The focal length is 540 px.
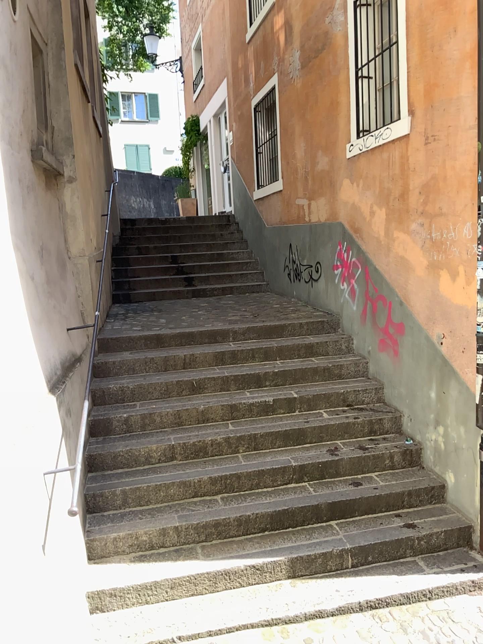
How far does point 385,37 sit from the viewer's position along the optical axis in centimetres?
445

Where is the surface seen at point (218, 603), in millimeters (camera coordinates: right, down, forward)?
(-140, 1682, 3176)

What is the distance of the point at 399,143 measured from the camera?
4254mm

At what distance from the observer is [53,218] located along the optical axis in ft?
14.5

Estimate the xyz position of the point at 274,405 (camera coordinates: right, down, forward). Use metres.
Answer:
(0.27, 0.73, 4.61)

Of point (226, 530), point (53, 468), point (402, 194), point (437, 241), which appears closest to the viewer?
point (53, 468)

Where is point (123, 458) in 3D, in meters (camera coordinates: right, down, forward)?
(-0.91, 1.05, 4.09)

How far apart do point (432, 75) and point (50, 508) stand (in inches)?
145

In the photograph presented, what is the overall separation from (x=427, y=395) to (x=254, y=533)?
1.65 m

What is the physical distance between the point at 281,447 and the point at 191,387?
1.00m

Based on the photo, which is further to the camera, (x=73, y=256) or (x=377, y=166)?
(x=73, y=256)

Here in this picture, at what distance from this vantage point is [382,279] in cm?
466

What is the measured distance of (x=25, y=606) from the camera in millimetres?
2139

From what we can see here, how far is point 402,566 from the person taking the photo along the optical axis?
3.50 meters

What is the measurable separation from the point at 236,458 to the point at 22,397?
6.26ft

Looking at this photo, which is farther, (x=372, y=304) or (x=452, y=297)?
(x=372, y=304)

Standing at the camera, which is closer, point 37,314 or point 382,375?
point 37,314

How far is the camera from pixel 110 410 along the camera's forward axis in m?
4.44

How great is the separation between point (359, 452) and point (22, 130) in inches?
133

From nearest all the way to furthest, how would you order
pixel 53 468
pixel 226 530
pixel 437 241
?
pixel 53 468
pixel 226 530
pixel 437 241

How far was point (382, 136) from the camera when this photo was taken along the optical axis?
4496 mm

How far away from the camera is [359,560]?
354 centimetres

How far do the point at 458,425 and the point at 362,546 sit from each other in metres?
1.08
